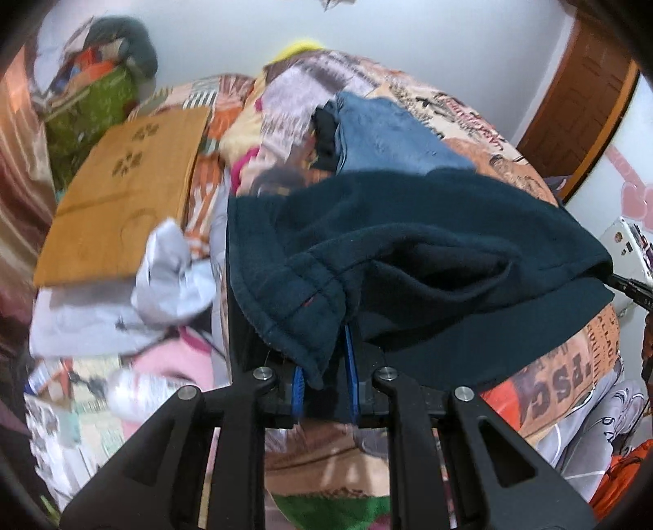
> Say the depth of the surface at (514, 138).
about 172.4 cm
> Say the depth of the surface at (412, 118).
about 43.3 cm
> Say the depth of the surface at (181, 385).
about 22.3 cm
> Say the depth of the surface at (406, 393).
about 6.7 cm
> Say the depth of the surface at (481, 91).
about 130.1 cm
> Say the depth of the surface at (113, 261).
about 24.6 cm
